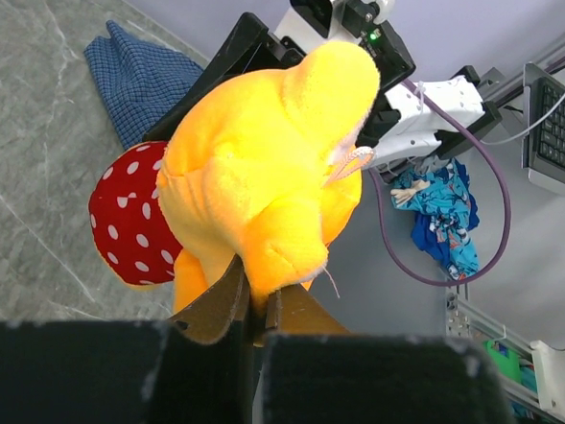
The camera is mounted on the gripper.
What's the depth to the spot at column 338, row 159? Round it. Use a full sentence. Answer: The spot at column 338, row 159 is at a depth of 13 centimeters.
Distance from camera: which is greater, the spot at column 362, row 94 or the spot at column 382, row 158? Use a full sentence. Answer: Given the spot at column 362, row 94 and the spot at column 382, row 158, the farther one from the lens is the spot at column 382, row 158.
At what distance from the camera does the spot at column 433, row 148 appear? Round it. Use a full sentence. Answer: The camera's distance to the spot at column 433, row 148 comes out to 57 centimeters.
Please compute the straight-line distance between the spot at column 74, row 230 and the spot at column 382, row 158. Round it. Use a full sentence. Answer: The actual distance between the spot at column 74, row 230 and the spot at column 382, row 158 is close to 43 centimeters.
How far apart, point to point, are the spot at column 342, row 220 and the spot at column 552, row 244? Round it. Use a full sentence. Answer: From the spot at column 342, row 220 to the spot at column 552, row 244 it is 89 centimeters.
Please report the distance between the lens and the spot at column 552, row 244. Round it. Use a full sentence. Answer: The spot at column 552, row 244 lies at roughly 82 centimeters from the camera.
